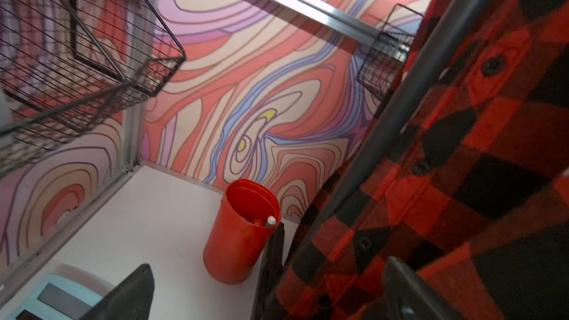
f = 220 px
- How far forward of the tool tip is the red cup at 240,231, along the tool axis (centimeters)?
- Approx. 19.8 centimeters.
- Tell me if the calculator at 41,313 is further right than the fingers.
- No.
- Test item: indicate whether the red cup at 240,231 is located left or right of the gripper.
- Left, as far as I can tell.
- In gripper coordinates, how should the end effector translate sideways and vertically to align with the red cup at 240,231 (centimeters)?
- Move the gripper 3.0 centimeters left and 17.6 centimeters down.
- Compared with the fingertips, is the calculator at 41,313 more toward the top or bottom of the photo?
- The calculator at 41,313 is nearer the bottom of the photo than the fingertips.
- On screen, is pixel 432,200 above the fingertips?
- Yes.
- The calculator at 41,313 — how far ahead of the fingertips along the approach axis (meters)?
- It's 0.096 meters.
